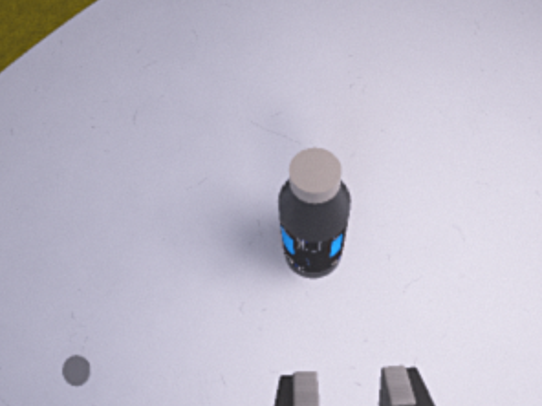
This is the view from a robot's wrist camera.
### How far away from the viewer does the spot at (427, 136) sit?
It's roughly 431 millimeters from the lens.

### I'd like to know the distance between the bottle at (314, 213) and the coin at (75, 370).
roughly 233 millimeters

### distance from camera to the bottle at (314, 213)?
Roughly 287 millimeters.

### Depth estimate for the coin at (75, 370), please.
Roughly 354 millimeters from the viewpoint.

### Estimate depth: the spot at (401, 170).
Around 417 millimeters.

